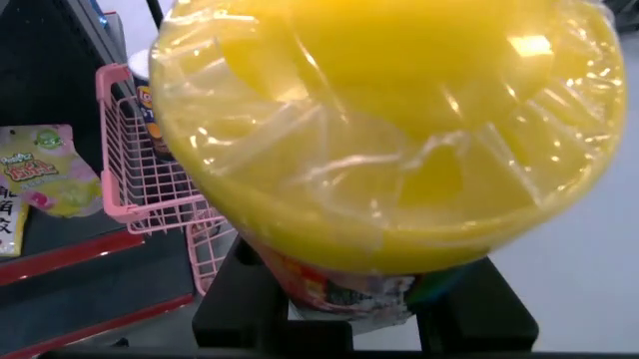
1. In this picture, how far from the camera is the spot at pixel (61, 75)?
about 64.1 cm
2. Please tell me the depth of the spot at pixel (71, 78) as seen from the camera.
about 65.4 cm
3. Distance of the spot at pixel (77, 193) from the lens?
about 60.6 cm
